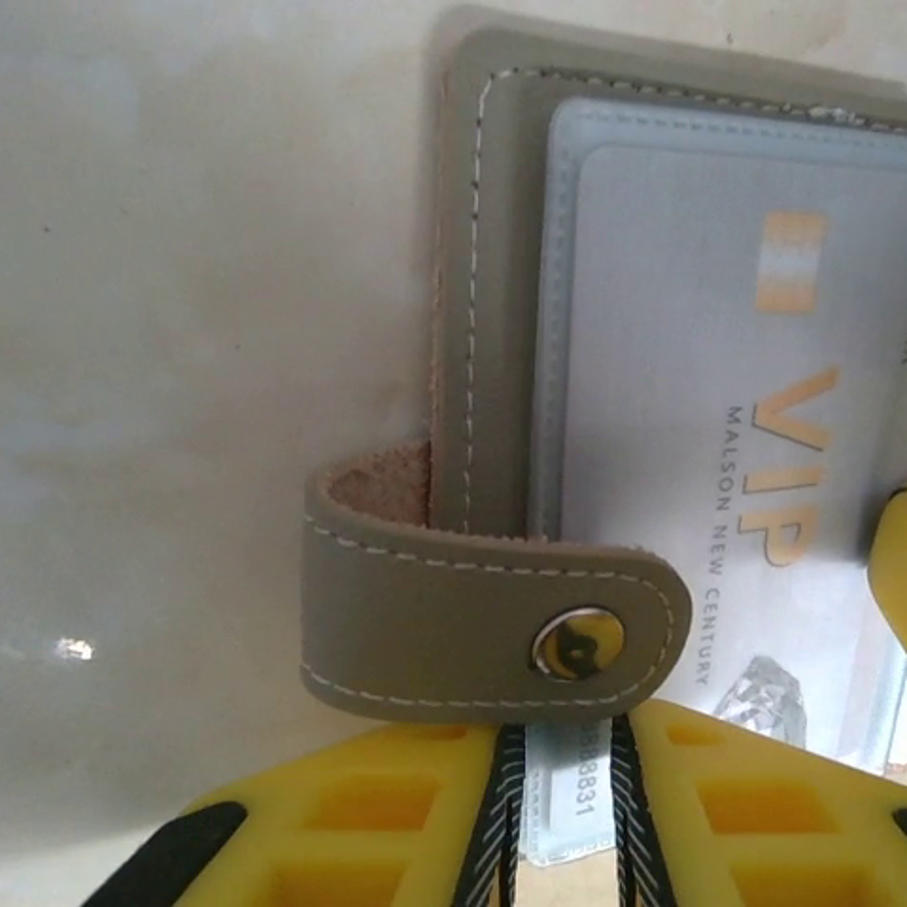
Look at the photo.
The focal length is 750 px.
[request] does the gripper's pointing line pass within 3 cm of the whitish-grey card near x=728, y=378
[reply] No
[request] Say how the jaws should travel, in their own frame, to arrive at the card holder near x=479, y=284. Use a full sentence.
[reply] In the end effector's own frame, reaching the card holder near x=479, y=284 takes a move of 1.0 cm to the left, 5.3 cm up and 1.2 cm forward.
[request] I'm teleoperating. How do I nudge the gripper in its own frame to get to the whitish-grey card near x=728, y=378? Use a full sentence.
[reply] The TCP reaches the whitish-grey card near x=728, y=378 after a tool-frame translation of 1.9 cm to the right, 4.1 cm up and 1.6 cm forward.
